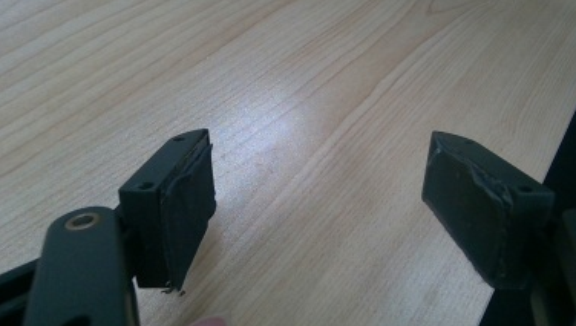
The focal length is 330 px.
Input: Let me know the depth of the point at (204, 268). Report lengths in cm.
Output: Around 11.2 cm.
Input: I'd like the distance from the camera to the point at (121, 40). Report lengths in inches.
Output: 5.8 in from the camera.
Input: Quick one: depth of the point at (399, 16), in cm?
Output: It's about 19.2 cm away.
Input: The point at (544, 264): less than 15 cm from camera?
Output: yes
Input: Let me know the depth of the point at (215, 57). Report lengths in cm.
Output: Looks like 15.3 cm.
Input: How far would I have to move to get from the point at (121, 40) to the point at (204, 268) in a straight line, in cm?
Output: Somewhere around 10.7 cm.
